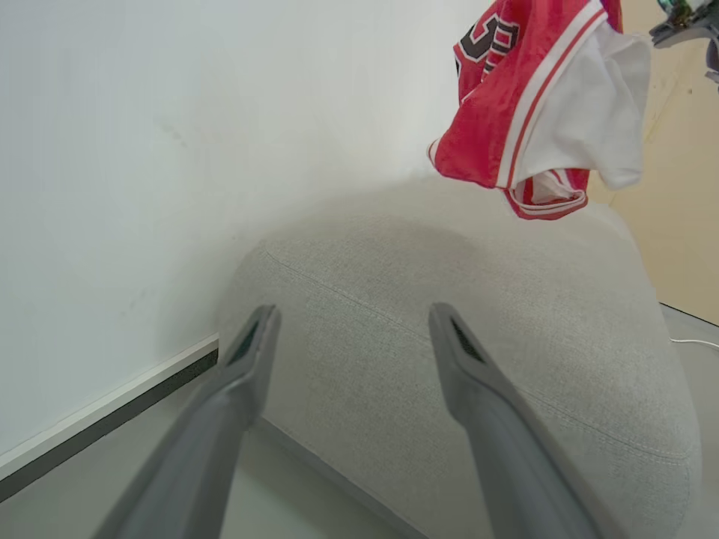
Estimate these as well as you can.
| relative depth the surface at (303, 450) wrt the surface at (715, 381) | -559 mm |
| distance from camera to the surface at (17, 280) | 340 mm |
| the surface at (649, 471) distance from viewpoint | 302 mm |
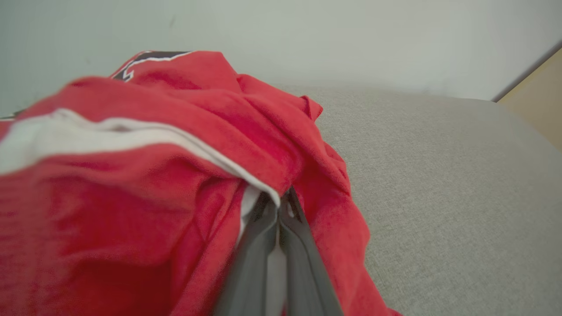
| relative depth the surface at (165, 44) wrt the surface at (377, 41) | -95 mm |
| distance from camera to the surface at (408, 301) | 143 mm |
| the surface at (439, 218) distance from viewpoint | 198 mm |
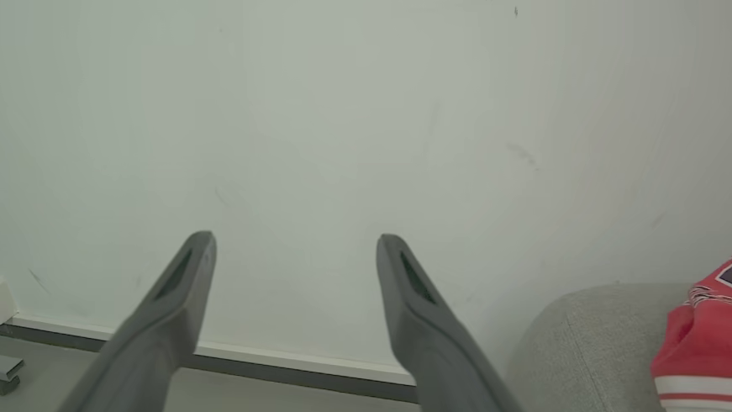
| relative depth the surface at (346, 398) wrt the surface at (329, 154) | 145 mm |
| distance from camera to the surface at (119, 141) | 603 mm |
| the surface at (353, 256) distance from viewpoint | 621 mm |
